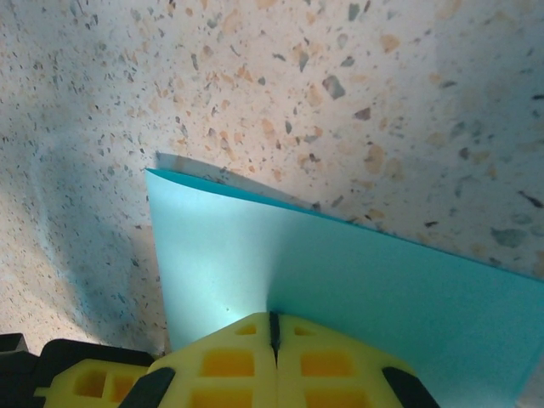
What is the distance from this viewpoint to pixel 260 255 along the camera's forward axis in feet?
0.274

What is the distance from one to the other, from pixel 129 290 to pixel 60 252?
0.052 m

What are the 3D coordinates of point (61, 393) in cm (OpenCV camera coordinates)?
(-6.9, 6.1, 10.8)

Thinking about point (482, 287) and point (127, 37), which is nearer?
point (482, 287)

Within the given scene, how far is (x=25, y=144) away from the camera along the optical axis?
0.140 metres

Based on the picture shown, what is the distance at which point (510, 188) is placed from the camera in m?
0.053

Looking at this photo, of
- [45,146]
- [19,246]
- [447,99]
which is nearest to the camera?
[447,99]

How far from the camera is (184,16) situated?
76 millimetres

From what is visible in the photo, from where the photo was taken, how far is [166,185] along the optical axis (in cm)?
9.4

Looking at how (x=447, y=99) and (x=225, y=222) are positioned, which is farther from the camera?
(x=225, y=222)

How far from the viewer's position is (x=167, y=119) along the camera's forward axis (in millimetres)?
90

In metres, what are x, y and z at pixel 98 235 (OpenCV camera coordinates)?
(-0.070, 0.011, 0.132)

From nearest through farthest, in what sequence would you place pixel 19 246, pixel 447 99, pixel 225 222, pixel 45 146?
pixel 447 99 → pixel 225 222 → pixel 45 146 → pixel 19 246

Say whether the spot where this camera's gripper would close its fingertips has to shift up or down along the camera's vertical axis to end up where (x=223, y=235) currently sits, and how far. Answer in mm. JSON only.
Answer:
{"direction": "up", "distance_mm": 27}

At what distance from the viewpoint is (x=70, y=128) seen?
0.117 m

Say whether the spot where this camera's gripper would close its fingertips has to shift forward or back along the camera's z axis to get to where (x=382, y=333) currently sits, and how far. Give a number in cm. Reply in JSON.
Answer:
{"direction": "back", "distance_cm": 1.8}

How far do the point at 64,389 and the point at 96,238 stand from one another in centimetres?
5.4

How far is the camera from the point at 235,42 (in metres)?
0.071

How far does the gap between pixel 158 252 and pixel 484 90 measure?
0.099 metres

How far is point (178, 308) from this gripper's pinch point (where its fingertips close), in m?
0.039

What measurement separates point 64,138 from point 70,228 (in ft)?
0.139

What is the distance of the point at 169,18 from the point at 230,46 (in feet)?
0.063

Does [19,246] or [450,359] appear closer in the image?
[450,359]

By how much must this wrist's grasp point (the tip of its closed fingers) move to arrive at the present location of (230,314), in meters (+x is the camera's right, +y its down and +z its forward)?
(-0.014, -0.003, 0.006)

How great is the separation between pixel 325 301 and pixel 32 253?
17.5 cm

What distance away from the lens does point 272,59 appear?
0.222 feet

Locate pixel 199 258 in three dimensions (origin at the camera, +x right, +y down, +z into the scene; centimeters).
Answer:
(-2.1, 1.5, 9.6)
